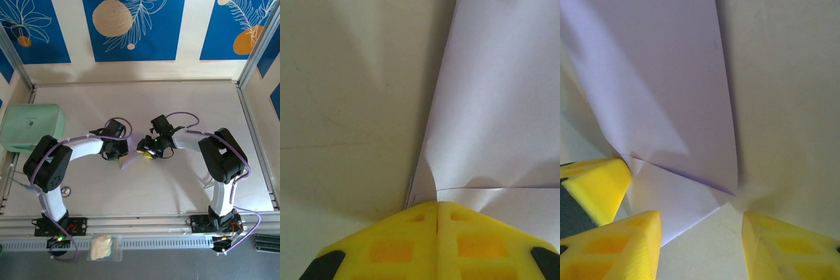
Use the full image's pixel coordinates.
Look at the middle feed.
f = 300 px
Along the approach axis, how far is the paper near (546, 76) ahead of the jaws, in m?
0.022 metres

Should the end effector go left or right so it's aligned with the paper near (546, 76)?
Right

